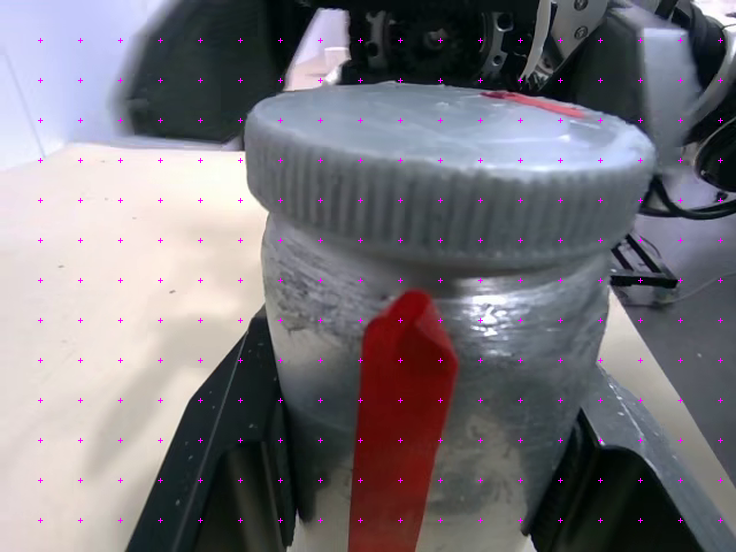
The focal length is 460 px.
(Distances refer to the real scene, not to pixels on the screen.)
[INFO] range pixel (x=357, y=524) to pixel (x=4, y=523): 9.8 in.
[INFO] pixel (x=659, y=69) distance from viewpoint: 3.2 in.
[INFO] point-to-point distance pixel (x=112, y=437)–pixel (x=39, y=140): 25.1 in.
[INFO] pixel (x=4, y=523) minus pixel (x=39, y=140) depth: -18.7 in.
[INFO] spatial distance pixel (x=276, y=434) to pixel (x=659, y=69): 3.5 in.
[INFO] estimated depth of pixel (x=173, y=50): 3.0 in.
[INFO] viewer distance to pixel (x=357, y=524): 2.4 in.
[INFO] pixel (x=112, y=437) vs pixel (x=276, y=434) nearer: Pixel (x=276, y=434).
